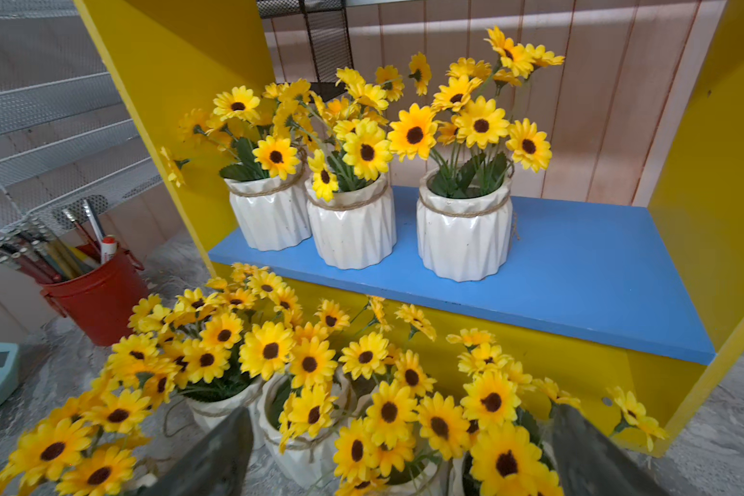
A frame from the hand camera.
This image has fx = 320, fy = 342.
| camera depth of the bloom located at (x=411, y=136) | 22.3 cm |
| the bloom located at (x=411, y=136) - width | 3.4 cm |
